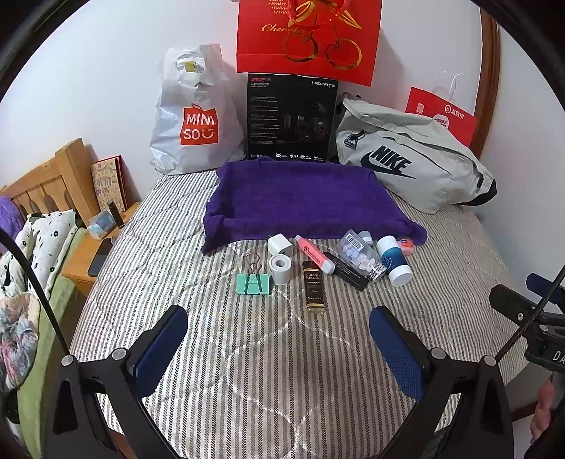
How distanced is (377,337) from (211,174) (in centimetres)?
50.1

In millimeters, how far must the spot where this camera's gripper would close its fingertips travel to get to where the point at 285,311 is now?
135

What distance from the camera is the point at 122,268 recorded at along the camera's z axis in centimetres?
28.6

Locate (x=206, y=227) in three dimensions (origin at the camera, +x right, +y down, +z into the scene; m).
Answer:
(-0.103, -0.024, 0.293)

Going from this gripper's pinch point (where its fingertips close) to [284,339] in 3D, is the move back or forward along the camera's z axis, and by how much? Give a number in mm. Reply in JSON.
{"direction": "forward", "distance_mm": 101}

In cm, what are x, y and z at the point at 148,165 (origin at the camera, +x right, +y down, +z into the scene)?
(-45.9, -27.8, 62.2)

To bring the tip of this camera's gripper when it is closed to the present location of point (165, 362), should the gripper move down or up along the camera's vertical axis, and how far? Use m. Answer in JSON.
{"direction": "down", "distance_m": 0.018}

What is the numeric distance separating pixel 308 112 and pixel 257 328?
467 mm

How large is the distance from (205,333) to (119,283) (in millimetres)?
170

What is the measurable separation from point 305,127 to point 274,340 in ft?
1.533

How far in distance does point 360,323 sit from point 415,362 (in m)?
0.198

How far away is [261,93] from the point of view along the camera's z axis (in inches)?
16.00

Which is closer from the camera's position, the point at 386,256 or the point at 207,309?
the point at 207,309

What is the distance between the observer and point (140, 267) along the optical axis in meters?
0.292

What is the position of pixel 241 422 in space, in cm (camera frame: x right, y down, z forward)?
(-3.8, 17.8, 16.1)

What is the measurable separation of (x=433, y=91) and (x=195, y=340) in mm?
852

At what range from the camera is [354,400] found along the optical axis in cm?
17.9

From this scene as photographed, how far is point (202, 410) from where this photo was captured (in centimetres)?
16.6

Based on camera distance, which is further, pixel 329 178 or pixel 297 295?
pixel 329 178

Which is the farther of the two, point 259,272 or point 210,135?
point 210,135

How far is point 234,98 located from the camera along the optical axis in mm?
437

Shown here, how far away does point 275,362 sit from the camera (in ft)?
0.695

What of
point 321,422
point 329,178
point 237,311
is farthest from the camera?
point 329,178

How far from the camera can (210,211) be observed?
32.1 cm

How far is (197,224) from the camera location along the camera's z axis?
1.198ft

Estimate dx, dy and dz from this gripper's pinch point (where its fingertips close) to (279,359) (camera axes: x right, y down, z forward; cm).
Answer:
(0.0, 9.1, 8.4)

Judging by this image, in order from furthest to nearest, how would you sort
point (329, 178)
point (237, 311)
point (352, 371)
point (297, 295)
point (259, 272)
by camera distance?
point (329, 178), point (259, 272), point (297, 295), point (237, 311), point (352, 371)
